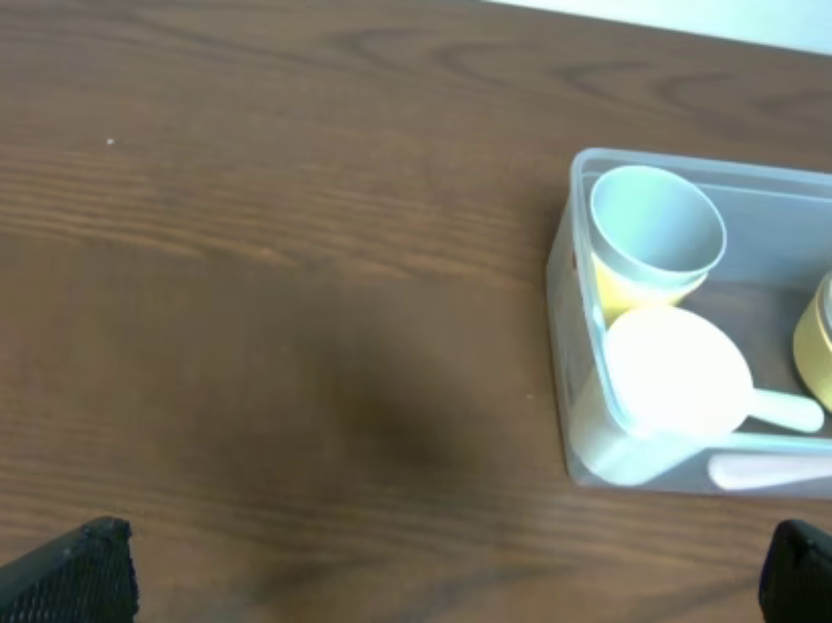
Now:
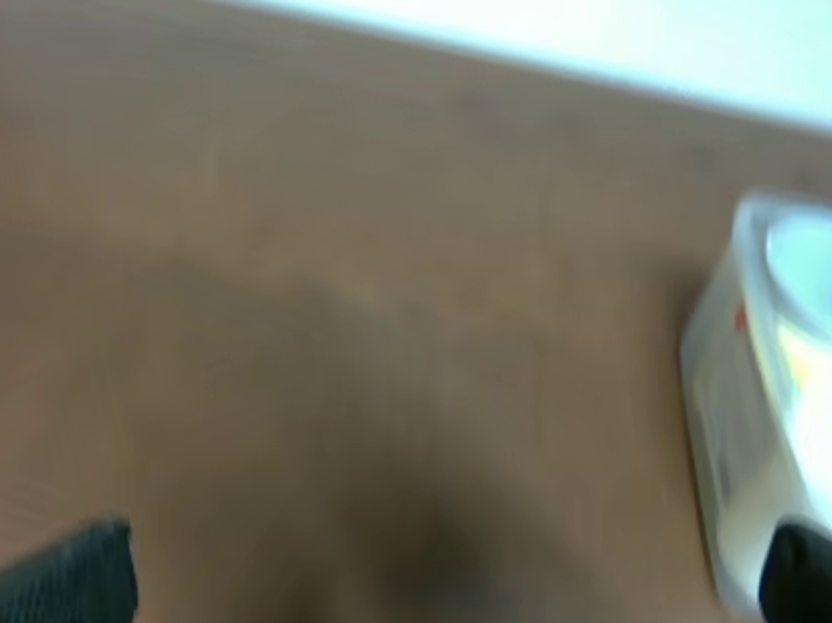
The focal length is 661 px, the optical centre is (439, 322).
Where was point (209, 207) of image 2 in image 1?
[117, 189]
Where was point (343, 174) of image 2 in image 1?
[237, 138]
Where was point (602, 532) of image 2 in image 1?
[480, 438]
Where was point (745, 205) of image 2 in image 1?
[580, 157]
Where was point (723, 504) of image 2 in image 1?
[569, 406]
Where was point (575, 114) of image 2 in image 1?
[455, 43]
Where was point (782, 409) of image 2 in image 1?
[594, 344]
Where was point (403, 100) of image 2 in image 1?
[288, 47]
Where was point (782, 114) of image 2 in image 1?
[652, 19]
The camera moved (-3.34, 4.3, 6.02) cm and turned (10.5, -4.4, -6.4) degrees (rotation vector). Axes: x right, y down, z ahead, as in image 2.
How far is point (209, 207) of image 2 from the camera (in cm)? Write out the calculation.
Same point in image 1: (117, 189)
Lens distortion: small
Without the rotation = (117, 189) rotated by (-10.5, 4.4, 6.4) degrees = (193, 284)
Shift in y = 284 - 207 = 77 px
Pixels from centre = 284 - 322 = -38 px
Depth = (focal length * move down - pixels from centre * move ahead) / shift = (661 * 4.3 - (-38) * 6.02) / 77 = (2842.3 - (-228.76)) / 77 = 3071.06 / 77 = 39.9 cm
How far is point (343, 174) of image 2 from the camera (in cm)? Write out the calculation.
Same point in image 1: (237, 138)
Lens distortion: small
Without the rotation = (237, 138) rotated by (-10.5, 4.4, 6.4) degrees = (311, 248)
Shift in y = 248 - 174 = 74 px
Pixels from centre = 248 - 322 = -74 px
Depth = (focal length * move down - pixels from centre * move ahead) / shift = (661 * 4.3 - (-74) * 6.02) / 74 = (2842.3 - (-445.48)) / 74 = 3287.78 / 74 = 44.4 cm
